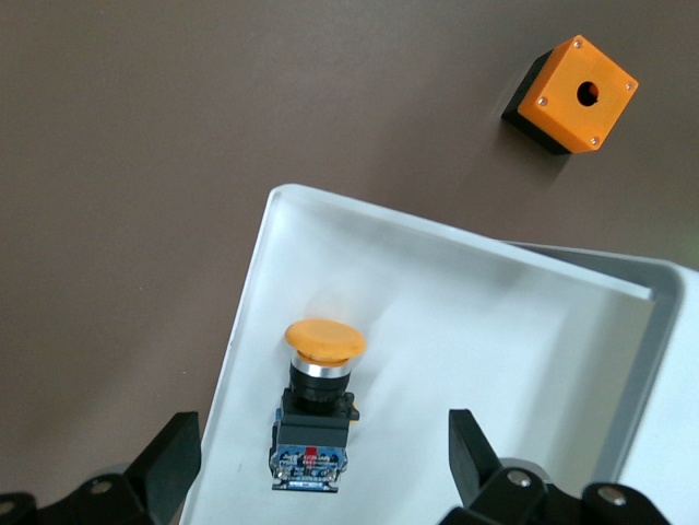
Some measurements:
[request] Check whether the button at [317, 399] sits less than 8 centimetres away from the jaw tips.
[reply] yes
